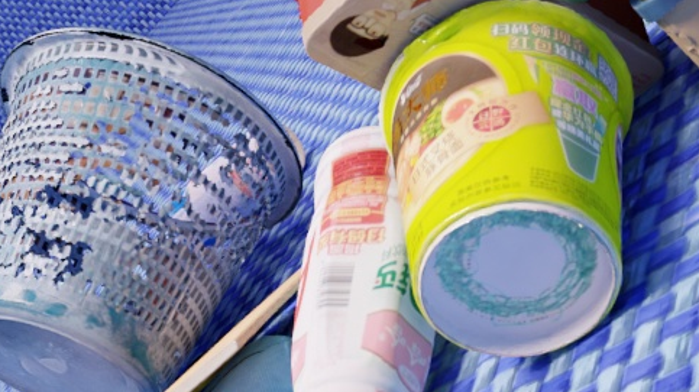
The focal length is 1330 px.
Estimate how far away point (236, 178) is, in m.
1.07
